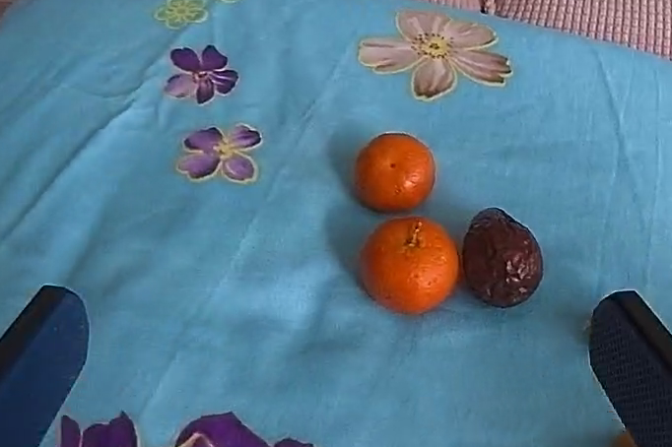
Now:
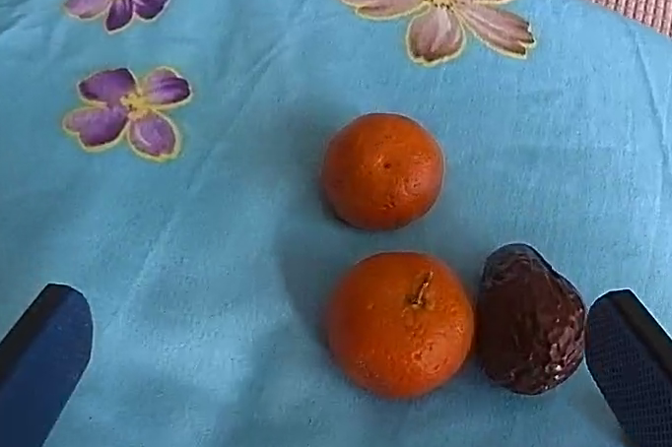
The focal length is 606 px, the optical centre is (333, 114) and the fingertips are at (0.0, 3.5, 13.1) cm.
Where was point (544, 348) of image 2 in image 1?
[502, 264]
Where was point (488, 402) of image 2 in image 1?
[480, 316]
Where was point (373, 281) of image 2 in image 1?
[384, 236]
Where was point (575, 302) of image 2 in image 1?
[525, 235]
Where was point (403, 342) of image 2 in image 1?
[404, 268]
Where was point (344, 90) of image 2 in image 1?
[367, 124]
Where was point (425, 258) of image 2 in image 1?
[421, 219]
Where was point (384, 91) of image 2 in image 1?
[396, 122]
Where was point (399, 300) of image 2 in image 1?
[400, 244]
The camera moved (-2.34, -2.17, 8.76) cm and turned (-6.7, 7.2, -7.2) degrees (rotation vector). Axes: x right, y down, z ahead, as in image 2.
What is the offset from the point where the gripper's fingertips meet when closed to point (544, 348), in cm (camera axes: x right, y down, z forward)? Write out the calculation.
Same point in image 1: (502, 264)
Lens distortion: noticeable, but triangulation still works here
Corrected for the turn = (502, 264) rotated by (6.7, -7.2, 7.2) degrees = (405, 202)
Disparity in y = 202 − 348 = -146 px
Pixels from centre = 202 − 114 = 88 px
Depth = (focal length × move down − pixels from centre × move ahead) ÷ disparity = (606 × (-2.17) − 88 × 8.76) ÷ (-146) = (-1315.02 − 770.88) ÷ (-146) = -2085.9 ÷ (-146) = 14.3 cm
Right of the camera ≈ 5.5 cm
Down from the camera ≈ 6.1 cm
Offset = (right, down, depth) − fingertips = (5.5, 6.1, 14.3) − (0.0, 3.5, 13.1) = (5.5, 2.6, 1.2) cm
Is that point where the fingertips would close? no
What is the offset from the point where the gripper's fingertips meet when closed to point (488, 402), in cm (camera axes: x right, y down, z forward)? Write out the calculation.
Same point in image 1: (480, 316)
Lens distortion: too large to triangulate
Depth by eye ≈ 14.9 cm
Right of the camera ≈ 4.2 cm
Down from the camera ≈ 7.9 cm
Offset = (right, down, depth) − fingertips = (4.2, 7.9, 14.9) − (0.0, 3.5, 13.1) = (4.2, 4.4, 1.8) cm
Is that point where the fingertips would close? no
